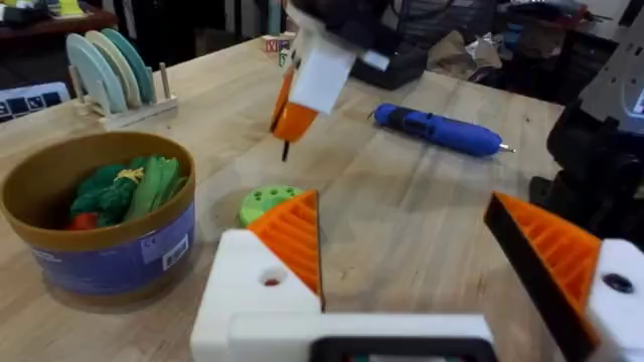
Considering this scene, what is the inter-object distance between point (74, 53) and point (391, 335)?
588 mm

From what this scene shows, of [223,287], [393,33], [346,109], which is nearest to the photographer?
[223,287]

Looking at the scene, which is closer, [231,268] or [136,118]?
[231,268]

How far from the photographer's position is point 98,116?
0.558 metres

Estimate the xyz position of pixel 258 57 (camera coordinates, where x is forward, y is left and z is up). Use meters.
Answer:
(0.854, 0.143, 0.296)

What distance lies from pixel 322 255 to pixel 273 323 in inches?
11.50

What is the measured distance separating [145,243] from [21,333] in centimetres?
12.3

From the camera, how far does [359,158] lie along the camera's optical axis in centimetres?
54.4

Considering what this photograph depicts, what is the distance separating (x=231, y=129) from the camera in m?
0.574

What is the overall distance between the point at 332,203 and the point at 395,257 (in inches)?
4.14

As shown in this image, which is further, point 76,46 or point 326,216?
point 76,46

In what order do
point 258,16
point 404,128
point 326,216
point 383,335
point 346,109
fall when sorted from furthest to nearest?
1. point 258,16
2. point 346,109
3. point 404,128
4. point 326,216
5. point 383,335

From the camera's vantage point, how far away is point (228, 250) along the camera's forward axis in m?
0.121

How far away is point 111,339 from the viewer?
0.284m

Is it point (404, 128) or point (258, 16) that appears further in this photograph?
point (258, 16)

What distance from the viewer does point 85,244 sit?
0.243 meters

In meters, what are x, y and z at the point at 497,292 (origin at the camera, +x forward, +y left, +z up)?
(0.367, -0.178, -0.107)

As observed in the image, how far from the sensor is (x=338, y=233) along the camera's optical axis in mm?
408

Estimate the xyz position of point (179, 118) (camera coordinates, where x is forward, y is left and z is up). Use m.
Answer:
(0.582, 0.222, 0.106)

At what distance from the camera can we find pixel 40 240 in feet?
0.784

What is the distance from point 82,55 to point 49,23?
1.000 m

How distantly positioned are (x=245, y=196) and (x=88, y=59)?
29.0 centimetres

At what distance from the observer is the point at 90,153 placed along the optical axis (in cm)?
34.2
